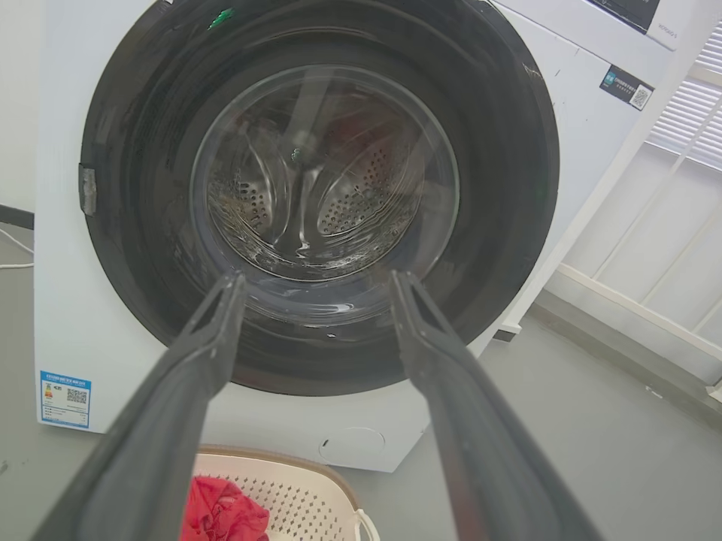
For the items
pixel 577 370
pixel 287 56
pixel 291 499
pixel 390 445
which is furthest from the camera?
pixel 577 370

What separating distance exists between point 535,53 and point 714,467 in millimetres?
1540

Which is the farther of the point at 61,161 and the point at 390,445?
the point at 390,445

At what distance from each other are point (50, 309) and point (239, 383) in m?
0.255

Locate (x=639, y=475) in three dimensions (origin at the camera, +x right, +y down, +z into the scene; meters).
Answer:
(0.756, 0.558, 1.053)

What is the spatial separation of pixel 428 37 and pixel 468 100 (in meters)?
0.071

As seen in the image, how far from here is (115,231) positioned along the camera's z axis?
358 millimetres

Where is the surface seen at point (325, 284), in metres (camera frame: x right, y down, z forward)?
(-0.052, 0.019, 0.520)

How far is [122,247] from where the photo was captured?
1.207 feet

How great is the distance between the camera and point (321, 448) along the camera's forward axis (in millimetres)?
636

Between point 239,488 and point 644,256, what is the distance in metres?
1.945

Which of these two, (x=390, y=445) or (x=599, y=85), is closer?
(x=599, y=85)

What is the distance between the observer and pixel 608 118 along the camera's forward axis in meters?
0.429

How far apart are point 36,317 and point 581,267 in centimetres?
208.4

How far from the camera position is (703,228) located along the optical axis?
1.597 meters

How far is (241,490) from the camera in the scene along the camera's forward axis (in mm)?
515

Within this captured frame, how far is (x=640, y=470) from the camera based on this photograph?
3.531 ft

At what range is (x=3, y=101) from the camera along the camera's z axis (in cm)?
74.1

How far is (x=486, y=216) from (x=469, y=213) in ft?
0.062

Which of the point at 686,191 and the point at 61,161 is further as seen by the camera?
the point at 686,191

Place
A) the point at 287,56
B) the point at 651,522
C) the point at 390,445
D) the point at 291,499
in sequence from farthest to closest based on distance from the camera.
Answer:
the point at 651,522 > the point at 390,445 > the point at 291,499 > the point at 287,56

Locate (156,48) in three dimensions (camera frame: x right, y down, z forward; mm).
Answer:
(-174, -190, 289)

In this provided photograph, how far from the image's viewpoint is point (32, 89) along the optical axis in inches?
28.98
